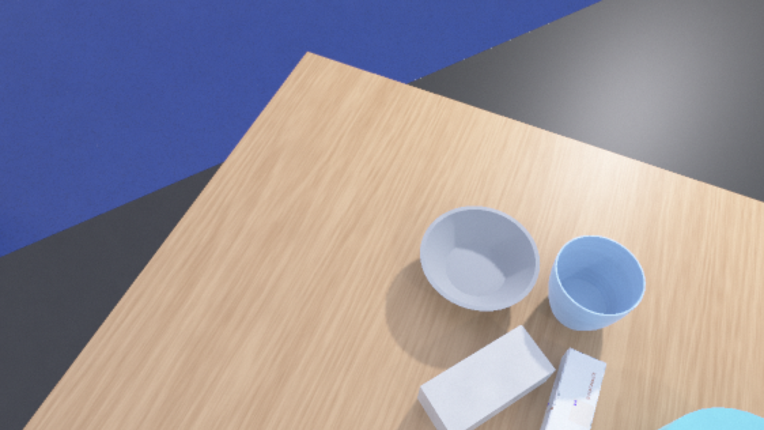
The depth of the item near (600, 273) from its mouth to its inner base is 42 mm.
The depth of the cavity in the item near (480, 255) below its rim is 18 mm.
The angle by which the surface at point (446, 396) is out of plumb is 90 degrees.
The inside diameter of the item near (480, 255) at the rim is 74 mm.
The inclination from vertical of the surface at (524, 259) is 41 degrees.
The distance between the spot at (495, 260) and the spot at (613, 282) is 81 mm.
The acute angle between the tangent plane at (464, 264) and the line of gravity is 90 degrees.
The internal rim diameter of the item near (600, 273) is 54 mm.
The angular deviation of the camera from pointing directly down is 34 degrees.
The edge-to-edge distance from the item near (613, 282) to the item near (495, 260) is 7 mm.
